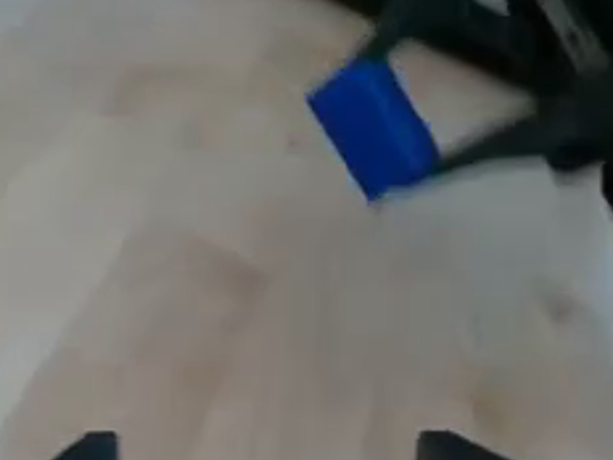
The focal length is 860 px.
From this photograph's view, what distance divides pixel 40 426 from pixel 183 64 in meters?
0.228

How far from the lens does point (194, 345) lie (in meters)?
0.258

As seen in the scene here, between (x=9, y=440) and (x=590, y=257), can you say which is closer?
(x=9, y=440)

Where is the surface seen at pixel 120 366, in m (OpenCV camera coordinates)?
(-0.053, 0.039, 0.238)

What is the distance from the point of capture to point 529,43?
1.061 ft

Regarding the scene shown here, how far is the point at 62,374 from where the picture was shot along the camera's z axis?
0.226 meters

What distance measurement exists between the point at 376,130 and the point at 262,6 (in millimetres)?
272

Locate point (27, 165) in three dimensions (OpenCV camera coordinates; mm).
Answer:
(-98, -23, 293)

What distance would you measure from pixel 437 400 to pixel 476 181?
6.46 inches

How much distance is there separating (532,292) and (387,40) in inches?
5.41

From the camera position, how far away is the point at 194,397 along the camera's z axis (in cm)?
24.1

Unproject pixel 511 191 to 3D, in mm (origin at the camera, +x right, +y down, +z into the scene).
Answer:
(96, -17, 432)

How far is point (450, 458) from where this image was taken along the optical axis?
0.321ft

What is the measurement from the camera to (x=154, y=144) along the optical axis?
337 mm

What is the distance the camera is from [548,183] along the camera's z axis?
45.5 cm

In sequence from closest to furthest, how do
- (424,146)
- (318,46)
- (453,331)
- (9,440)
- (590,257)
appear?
(9,440)
(424,146)
(453,331)
(590,257)
(318,46)

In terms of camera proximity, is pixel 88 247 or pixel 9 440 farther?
pixel 88 247

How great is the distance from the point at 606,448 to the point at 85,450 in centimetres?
25.0

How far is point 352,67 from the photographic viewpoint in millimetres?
244

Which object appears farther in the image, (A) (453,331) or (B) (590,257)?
(B) (590,257)

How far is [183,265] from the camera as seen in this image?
286 millimetres

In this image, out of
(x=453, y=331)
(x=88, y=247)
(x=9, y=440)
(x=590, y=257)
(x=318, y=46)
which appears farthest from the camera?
(x=318, y=46)

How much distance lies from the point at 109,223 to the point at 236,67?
15.6cm
